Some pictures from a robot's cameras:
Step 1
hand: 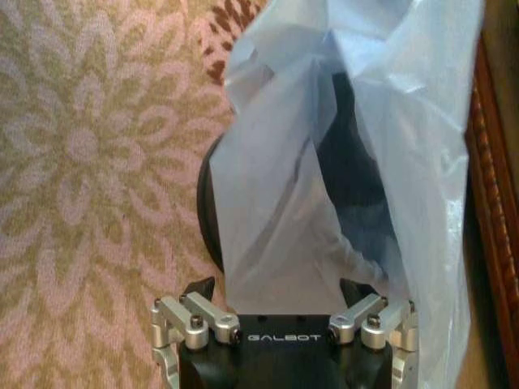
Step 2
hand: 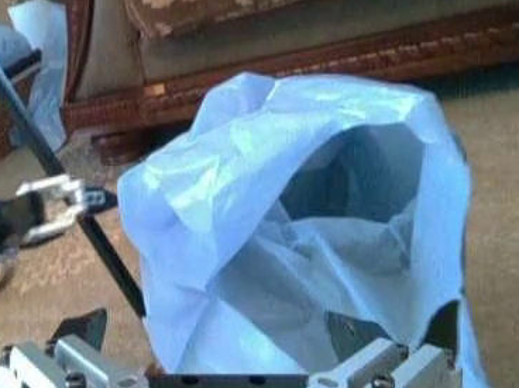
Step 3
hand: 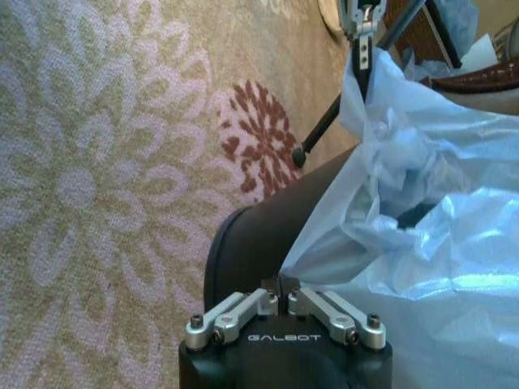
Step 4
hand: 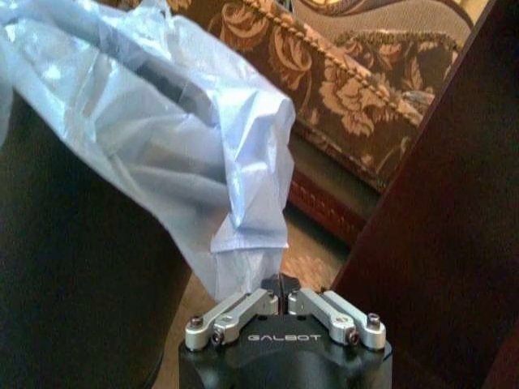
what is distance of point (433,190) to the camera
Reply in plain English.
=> Seen from the camera, point (433,190) lies at a depth of 508 mm.
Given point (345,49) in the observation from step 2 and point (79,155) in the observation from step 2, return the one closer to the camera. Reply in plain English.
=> Of point (345,49) in the observation from step 2 and point (79,155) in the observation from step 2, nearest the camera position is point (345,49) in the observation from step 2.
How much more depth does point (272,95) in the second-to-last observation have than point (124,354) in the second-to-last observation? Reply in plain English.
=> The additional distance from the camera to point (272,95) in the second-to-last observation, beyond point (124,354) in the second-to-last observation, is 301 mm.
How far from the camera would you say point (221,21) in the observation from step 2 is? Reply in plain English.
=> Point (221,21) in the observation from step 2 has a depth from the camera of 1018 mm.
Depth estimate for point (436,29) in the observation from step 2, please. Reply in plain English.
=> Judging by eye, point (436,29) in the observation from step 2 is 969 mm from the camera.
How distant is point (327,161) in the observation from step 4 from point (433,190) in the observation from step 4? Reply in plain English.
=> The distance separating point (433,190) in the observation from step 4 and point (327,161) in the observation from step 4 is roughly 383 mm.
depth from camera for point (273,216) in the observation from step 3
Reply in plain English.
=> Relative to the camera, point (273,216) in the observation from step 3 sits at a depth of 318 mm.
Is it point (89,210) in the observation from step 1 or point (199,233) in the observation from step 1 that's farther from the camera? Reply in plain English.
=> Between point (89,210) in the observation from step 1 and point (199,233) in the observation from step 1, the more distant from the lens is point (199,233) in the observation from step 1.
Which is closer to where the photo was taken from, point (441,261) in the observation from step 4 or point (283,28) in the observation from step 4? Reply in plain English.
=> For point (441,261) in the observation from step 4 versus point (283,28) in the observation from step 4, closer to the camera is point (441,261) in the observation from step 4.
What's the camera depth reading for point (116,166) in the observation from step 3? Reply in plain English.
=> The estimated depth of point (116,166) in the observation from step 3 from the camera is 334 mm.
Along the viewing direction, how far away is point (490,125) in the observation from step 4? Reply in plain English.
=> From where the picture was taken, point (490,125) in the observation from step 4 is about 471 mm away.
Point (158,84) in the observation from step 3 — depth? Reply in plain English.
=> In camera coordinates, point (158,84) in the observation from step 3 has a depth of 402 mm.
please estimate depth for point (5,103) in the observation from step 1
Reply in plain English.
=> The camera sees point (5,103) in the observation from step 1 at a depth of 327 mm.
